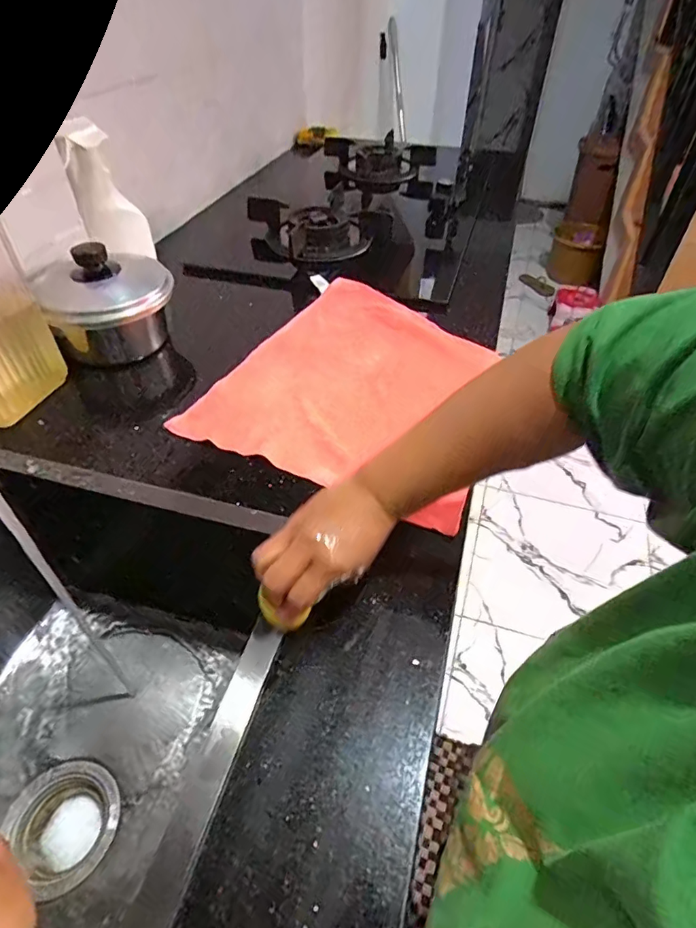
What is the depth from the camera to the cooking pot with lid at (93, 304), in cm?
65.2
